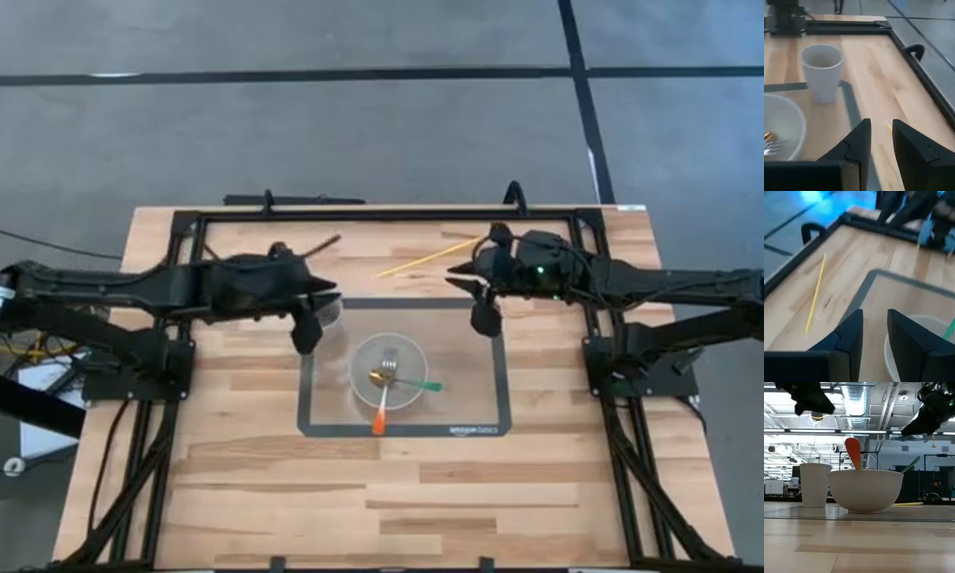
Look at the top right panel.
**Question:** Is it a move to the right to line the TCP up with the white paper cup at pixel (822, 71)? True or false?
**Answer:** False.

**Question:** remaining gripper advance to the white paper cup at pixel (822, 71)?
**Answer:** 204 millimeters.

